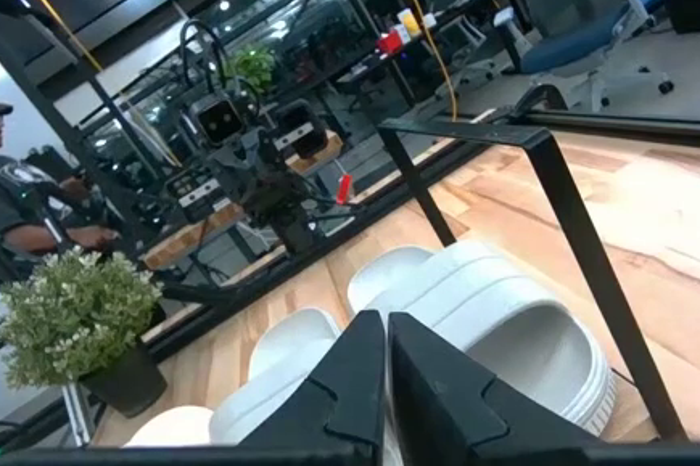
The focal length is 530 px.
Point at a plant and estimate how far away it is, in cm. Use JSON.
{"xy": [79, 315], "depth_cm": 57.4}
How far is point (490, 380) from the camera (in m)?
0.073
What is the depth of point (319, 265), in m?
0.748
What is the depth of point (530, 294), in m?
0.246
